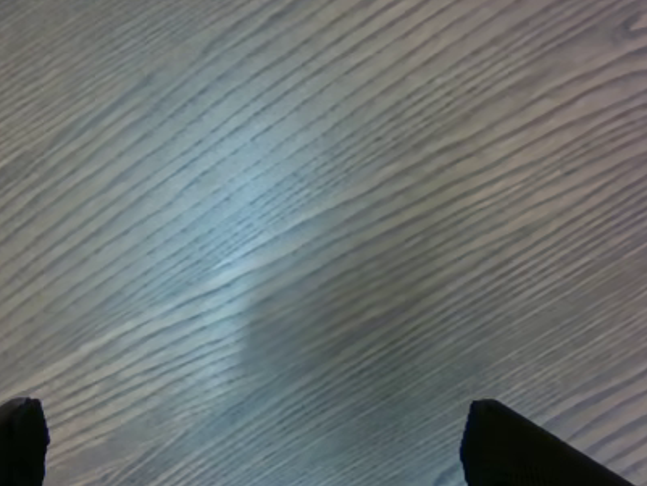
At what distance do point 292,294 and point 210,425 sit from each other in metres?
0.091

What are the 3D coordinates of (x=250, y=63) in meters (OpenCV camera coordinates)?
(-0.043, -0.105, 0.304)

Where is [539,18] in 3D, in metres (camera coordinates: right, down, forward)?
(0.121, -0.127, 0.315)

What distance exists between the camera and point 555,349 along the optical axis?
1.033 ft

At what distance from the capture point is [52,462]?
29.4 centimetres

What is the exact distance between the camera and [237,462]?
30.2 centimetres

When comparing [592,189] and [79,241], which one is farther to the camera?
[592,189]

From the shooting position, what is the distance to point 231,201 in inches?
11.92

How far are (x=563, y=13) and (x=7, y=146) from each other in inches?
13.18

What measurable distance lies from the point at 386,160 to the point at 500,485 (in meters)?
0.240

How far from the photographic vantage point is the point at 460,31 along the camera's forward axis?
12.30 inches

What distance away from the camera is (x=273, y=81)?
1.000 feet

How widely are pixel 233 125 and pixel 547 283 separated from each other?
7.88 inches

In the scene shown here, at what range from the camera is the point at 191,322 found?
30.1 centimetres

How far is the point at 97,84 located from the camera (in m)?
0.298

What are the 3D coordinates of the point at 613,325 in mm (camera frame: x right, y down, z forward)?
(159, 46, 317)

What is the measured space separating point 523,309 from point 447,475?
103 millimetres

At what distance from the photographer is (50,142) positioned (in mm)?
296

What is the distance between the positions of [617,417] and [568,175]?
0.137m
